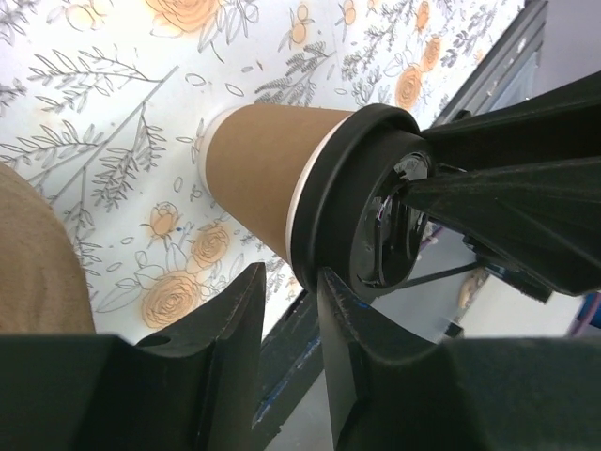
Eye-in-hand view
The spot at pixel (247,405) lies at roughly 10 centimeters from the camera.
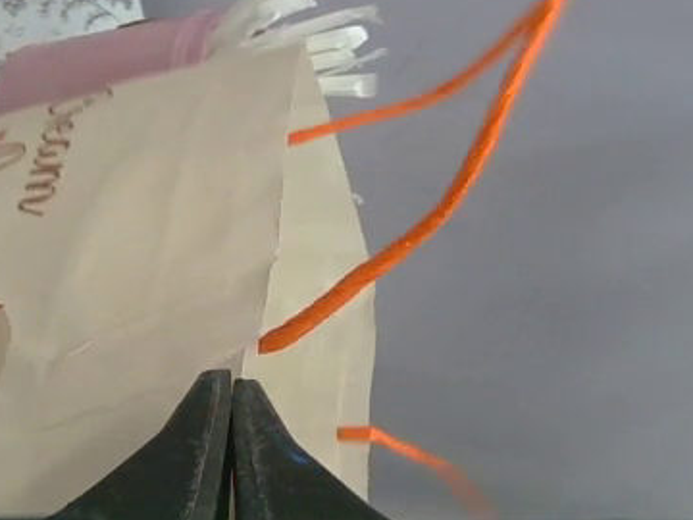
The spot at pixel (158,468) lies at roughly 9 centimeters from the camera.
